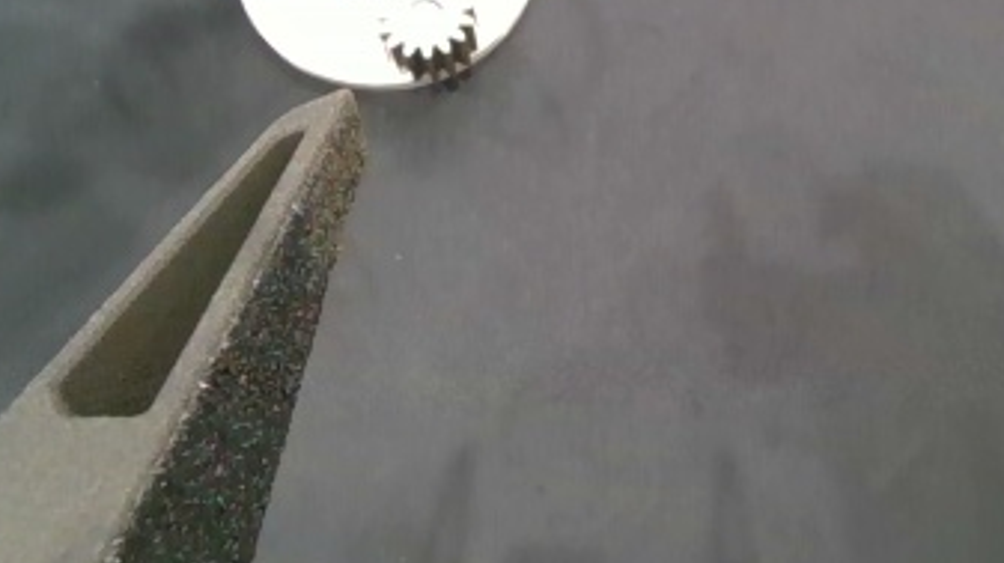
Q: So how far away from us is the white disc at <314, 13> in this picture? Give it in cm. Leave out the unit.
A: 43.9
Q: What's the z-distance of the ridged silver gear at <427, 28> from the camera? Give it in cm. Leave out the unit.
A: 40.9
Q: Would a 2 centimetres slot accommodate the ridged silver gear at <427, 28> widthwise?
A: No
